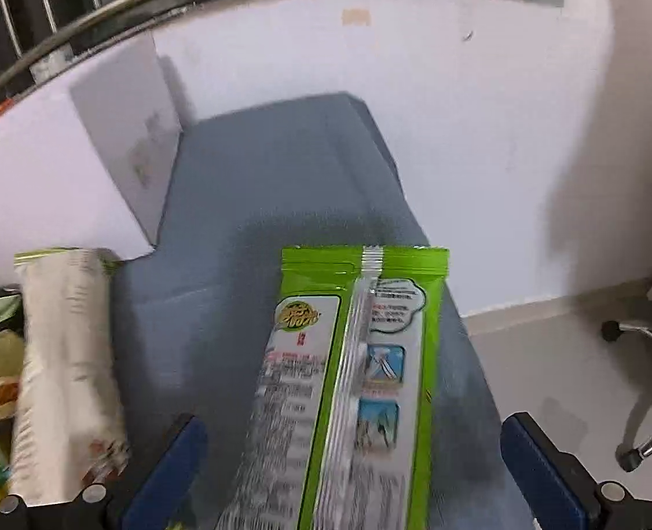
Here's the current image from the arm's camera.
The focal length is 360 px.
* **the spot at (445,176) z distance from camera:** 491 mm.
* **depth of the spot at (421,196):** 511 mm.
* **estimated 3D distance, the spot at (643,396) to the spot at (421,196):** 815 mm.
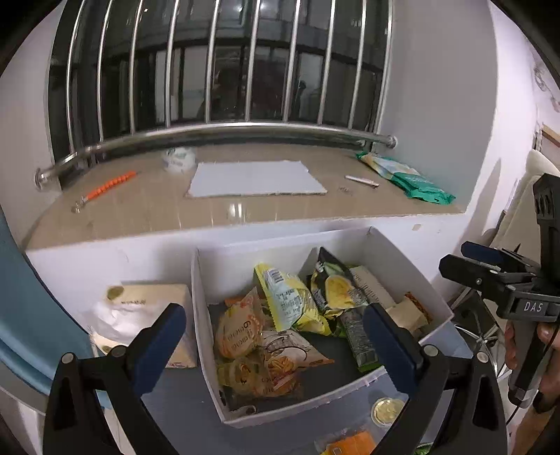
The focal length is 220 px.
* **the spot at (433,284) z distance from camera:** 737 mm.
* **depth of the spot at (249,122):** 603 mm.
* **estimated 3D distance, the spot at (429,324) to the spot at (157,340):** 316 mm.
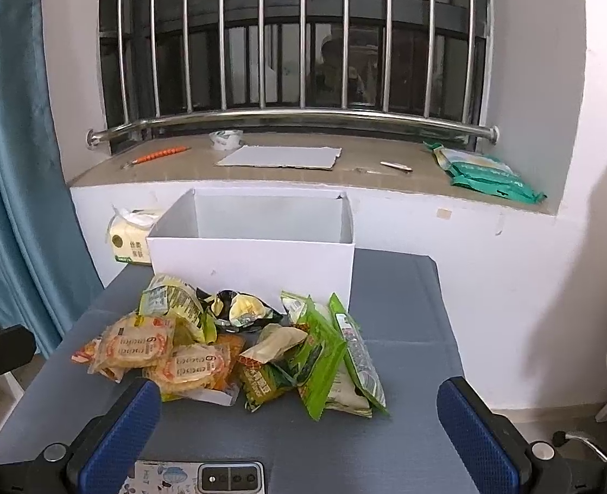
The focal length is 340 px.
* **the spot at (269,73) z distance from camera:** 976 mm.
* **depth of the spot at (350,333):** 353 mm.
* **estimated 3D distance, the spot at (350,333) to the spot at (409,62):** 913 mm.
